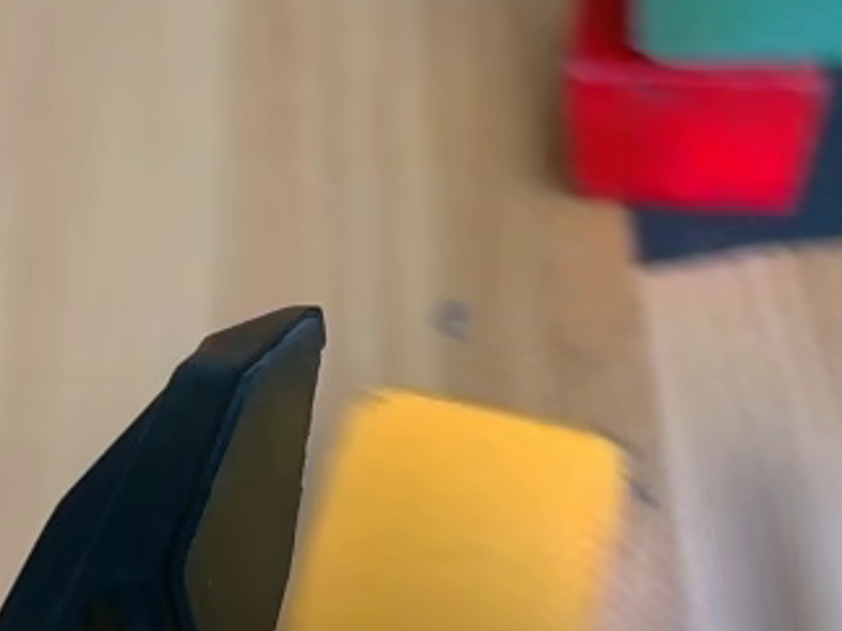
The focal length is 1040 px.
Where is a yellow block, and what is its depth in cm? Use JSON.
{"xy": [460, 541], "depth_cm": 13.7}
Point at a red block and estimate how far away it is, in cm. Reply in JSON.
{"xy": [663, 136], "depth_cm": 18.0}
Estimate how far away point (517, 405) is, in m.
0.188
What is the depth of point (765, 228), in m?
0.199
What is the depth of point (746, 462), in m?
0.179
